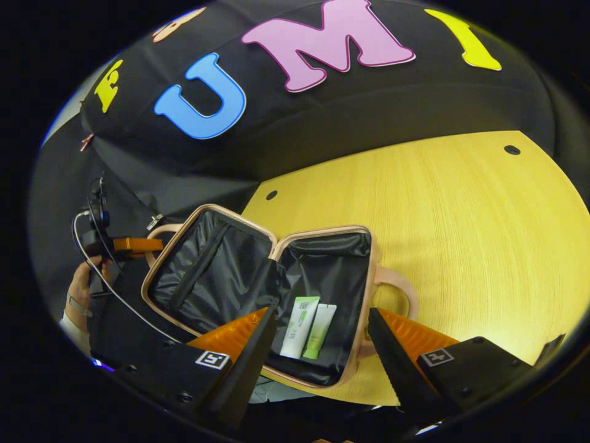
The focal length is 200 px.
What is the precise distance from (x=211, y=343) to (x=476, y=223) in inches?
18.04

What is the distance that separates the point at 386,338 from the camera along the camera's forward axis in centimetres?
9.0

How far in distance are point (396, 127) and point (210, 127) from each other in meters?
0.618

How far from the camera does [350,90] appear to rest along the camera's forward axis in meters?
0.415

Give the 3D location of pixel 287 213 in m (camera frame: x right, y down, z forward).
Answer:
(-0.024, -0.029, 0.657)

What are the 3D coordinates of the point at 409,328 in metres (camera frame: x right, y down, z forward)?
(0.072, 0.079, 0.093)

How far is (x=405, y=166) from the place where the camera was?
0.487 m

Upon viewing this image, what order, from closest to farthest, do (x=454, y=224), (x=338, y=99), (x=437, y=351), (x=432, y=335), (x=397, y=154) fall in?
1. (x=437, y=351)
2. (x=432, y=335)
3. (x=454, y=224)
4. (x=338, y=99)
5. (x=397, y=154)

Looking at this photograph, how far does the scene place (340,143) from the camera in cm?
61.6

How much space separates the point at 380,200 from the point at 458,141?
37.8cm

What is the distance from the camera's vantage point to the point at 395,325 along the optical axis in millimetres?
101

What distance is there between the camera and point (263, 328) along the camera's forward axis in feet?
0.368

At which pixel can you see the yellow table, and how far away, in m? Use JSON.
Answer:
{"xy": [473, 234], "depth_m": 0.262}

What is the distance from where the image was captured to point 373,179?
52.8 cm

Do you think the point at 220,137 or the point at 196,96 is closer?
the point at 196,96

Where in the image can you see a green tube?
[319,331]

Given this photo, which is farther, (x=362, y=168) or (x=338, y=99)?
(x=362, y=168)

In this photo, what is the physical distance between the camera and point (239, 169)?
0.792 metres

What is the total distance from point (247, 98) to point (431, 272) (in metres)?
0.689

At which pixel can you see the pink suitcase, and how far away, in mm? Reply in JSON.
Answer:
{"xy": [365, 246], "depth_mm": 346}
